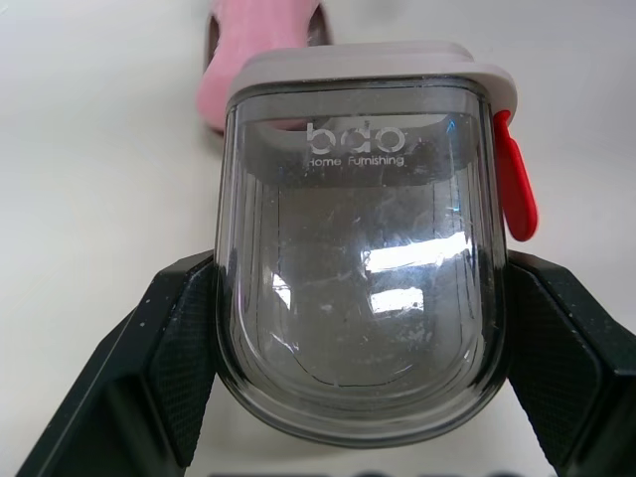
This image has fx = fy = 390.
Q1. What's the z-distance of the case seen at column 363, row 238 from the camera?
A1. about 8.5 centimeters

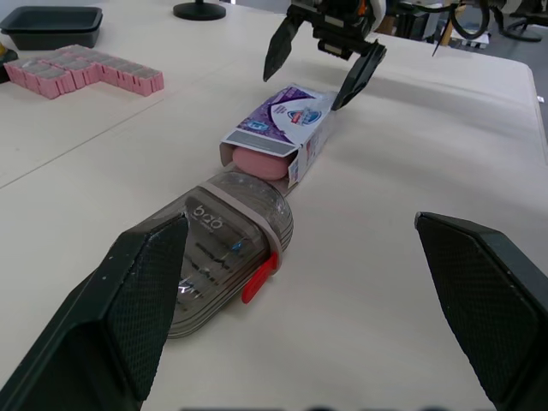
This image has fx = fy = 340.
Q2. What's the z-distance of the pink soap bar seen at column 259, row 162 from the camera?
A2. about 26.9 centimeters

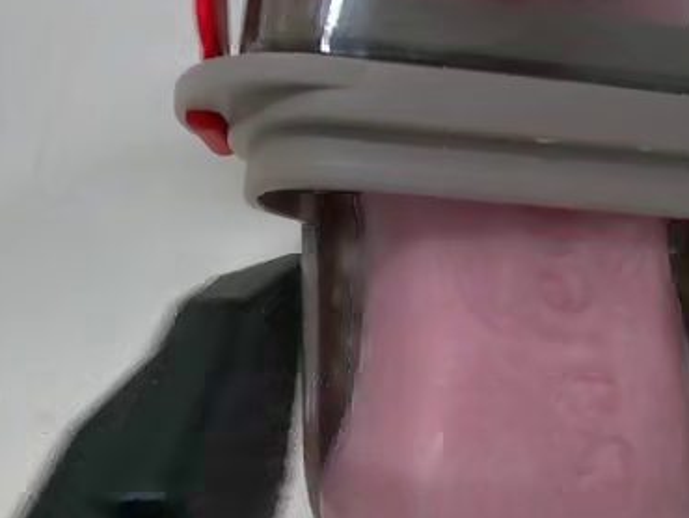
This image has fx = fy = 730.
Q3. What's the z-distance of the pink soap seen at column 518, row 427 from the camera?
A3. about 7.6 centimeters

